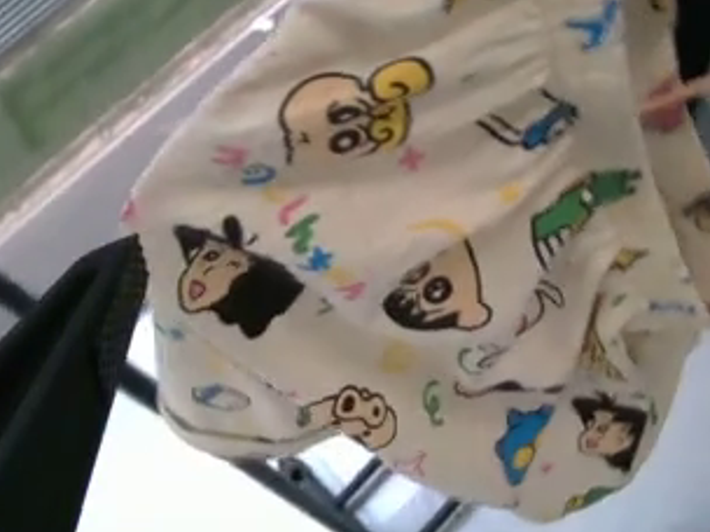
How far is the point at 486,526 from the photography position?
1289mm

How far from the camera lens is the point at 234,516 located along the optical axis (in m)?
1.456

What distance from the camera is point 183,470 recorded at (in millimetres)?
1549

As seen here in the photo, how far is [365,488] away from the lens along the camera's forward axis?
1.408 m

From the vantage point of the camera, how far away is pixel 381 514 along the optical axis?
1383mm

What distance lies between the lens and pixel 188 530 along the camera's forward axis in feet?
4.833

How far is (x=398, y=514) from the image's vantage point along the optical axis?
53.98 inches
